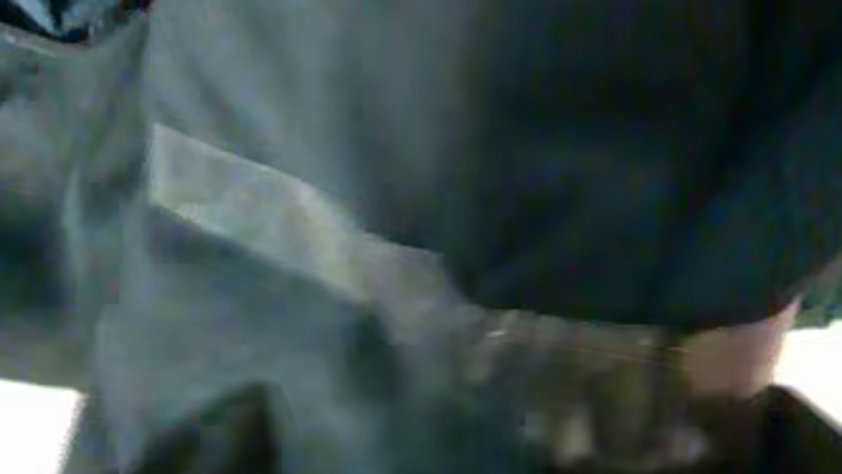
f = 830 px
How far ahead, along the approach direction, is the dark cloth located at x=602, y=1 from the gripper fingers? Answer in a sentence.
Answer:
Only counting the approach direction, the dark cloth located at x=602, y=1 is forward of the fingertip plane by 9mm.
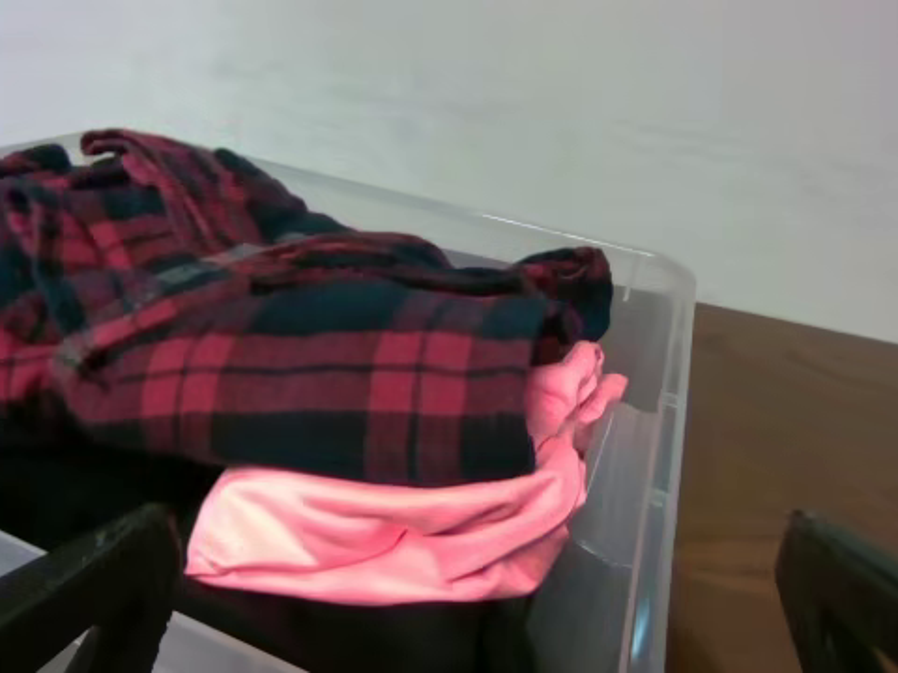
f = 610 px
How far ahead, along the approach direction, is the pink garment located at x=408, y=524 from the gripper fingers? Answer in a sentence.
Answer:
Only counting the approach direction, the pink garment located at x=408, y=524 is forward of the fingertip plane by 69mm.
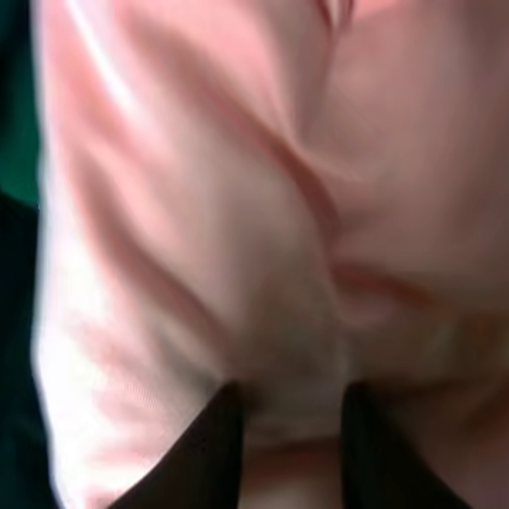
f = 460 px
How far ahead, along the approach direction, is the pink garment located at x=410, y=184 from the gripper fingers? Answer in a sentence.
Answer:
Only counting the approach direction, the pink garment located at x=410, y=184 is forward of the fingertip plane by 14mm.
